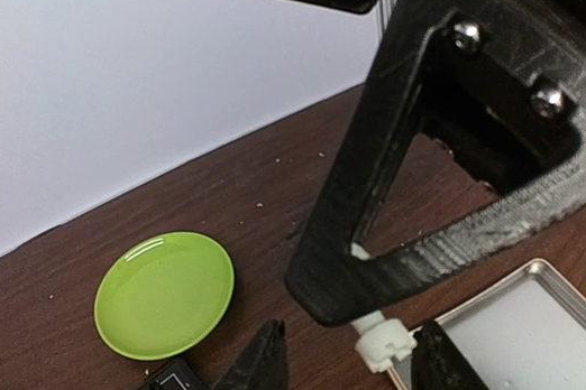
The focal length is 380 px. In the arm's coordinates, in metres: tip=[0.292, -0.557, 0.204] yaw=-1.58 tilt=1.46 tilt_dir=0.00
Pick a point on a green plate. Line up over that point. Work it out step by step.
Green plate: pixel (164, 294)
Going straight down, the gripper lands at: (349, 338)
Offset right in the image: about -0.193 m
Offset up in the image: about 0.142 m
Image right, in the arm's axes = (cos(yaw), sin(yaw)) = (cos(-1.58), sin(-1.58)) = (-0.009, -1.000)
Image up, in the arm's axes = (-sin(yaw), cos(yaw)) = (1.000, -0.009)
Move = offset right * image right + offset up * image up = -0.193 * (-0.009, -1.000) + 0.142 * (1.000, -0.009) = (0.144, 0.192) m
New position = tip + move = (0.292, -0.557) + (0.144, 0.192) = (0.436, -0.365) m
Distance to move = sqrt(0.144^2 + 0.192^2) = 0.240 m
Lined up before the move (within 0.02 m)? 0.240 >= 0.02, so no
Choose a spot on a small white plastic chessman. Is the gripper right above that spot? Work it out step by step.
Small white plastic chessman: pixel (386, 341)
Going straight down, the gripper lands at: (349, 338)
Offset right in the image: about 0.010 m
Offset up in the image: about -0.014 m
Image right, in the arm's axes = (cos(yaw), sin(yaw)) = (cos(-1.58), sin(-1.58)) = (-0.009, -1.000)
Image up, in the arm's axes = (-sin(yaw), cos(yaw)) = (1.000, -0.009)
Move = offset right * image right + offset up * image up = 0.010 * (-0.009, -1.000) + (-0.014) * (1.000, -0.009) = (-0.014, -0.010) m
New position = tip + move = (0.292, -0.557) + (-0.014, -0.010) = (0.278, -0.567) m
Distance to move = sqrt((-0.014)^2 + (-0.010)^2) = 0.017 m
Lined up (within 0.02 m)? 0.017 < 0.02, so yes
